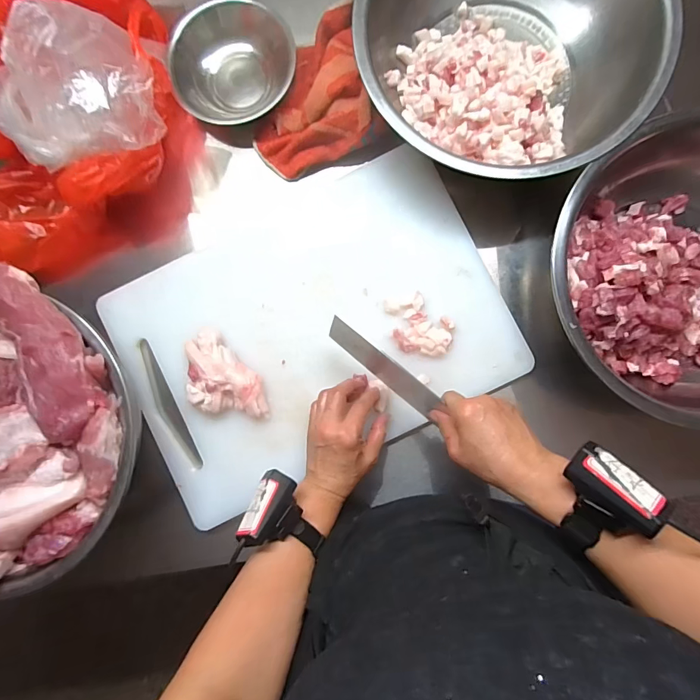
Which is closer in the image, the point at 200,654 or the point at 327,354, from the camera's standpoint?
the point at 200,654

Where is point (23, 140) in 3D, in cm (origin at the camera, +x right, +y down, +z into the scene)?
(-33.9, -21.8, 42.3)

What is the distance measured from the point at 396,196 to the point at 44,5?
0.409 meters

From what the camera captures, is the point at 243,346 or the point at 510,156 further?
the point at 243,346

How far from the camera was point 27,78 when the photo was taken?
41.6 cm

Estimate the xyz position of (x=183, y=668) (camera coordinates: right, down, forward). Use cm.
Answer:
(-12.6, 24.2, 30.8)

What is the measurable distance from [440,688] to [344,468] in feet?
0.886

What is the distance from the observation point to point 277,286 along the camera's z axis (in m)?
0.525

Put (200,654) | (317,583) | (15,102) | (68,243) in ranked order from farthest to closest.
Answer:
1. (68,243)
2. (15,102)
3. (317,583)
4. (200,654)

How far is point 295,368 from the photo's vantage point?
1.698 feet

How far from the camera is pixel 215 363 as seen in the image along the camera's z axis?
496 millimetres

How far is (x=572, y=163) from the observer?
17.13 inches

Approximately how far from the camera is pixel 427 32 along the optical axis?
1.730 feet

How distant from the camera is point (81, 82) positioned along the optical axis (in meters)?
0.393

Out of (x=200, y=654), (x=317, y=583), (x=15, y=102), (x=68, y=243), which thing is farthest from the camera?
(x=68, y=243)

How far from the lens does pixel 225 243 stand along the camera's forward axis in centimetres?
54.5

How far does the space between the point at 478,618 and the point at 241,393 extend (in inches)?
14.39

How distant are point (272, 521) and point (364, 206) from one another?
1.283 ft

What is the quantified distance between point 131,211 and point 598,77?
0.631 meters

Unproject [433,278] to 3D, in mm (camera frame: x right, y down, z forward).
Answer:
(107, -92, 517)

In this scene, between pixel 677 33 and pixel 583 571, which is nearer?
pixel 583 571

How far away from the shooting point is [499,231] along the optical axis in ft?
2.178

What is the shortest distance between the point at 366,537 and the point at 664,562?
0.768 ft
